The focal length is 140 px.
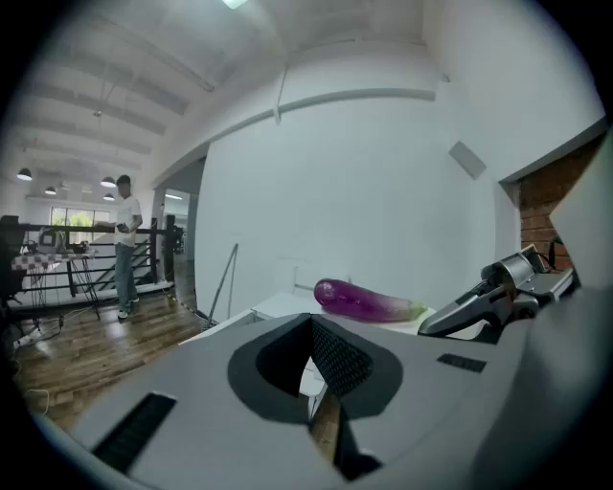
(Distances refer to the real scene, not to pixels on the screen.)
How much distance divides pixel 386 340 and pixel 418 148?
3.460 ft

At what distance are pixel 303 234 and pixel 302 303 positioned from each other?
0.42m

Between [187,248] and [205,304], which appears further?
[187,248]

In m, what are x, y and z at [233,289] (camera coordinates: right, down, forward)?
(-0.658, 0.406, 1.166)

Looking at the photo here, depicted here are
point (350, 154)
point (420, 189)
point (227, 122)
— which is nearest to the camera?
point (420, 189)

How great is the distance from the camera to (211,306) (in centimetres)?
131.9

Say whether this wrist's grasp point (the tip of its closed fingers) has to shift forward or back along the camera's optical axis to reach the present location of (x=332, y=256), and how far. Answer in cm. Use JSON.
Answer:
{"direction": "forward", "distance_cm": 73.7}

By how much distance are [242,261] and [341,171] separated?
98.9cm

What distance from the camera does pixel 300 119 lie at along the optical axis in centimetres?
93.4

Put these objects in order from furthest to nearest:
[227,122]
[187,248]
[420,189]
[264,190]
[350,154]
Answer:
[187,248] > [227,122] > [264,190] > [350,154] > [420,189]

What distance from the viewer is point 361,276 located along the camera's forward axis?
2.565 feet

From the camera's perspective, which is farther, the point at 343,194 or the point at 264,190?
the point at 264,190

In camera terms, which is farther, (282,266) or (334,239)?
(282,266)

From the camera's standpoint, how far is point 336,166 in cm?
83.8

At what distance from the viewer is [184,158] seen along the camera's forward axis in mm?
1654

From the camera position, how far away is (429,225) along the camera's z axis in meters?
0.64

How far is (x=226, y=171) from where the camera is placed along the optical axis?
1224 mm

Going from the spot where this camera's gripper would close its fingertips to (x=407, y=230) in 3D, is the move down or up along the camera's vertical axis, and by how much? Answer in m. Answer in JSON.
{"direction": "up", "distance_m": 0.127}

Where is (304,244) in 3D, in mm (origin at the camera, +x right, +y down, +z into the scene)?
(-23, 5, 916)

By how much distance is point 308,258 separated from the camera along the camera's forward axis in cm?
90.4

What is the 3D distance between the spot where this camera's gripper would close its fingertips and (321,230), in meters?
0.78

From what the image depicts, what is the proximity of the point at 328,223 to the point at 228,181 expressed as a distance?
104.6 cm

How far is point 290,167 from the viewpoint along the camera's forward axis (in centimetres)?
95.7

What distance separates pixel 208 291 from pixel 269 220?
108.1 cm

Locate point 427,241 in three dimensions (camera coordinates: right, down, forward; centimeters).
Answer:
(64.4, -1.1, 64.7)

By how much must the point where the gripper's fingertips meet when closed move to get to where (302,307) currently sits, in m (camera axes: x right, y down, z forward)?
(-0.036, 0.274, 0.592)

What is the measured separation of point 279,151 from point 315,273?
3.089 feet
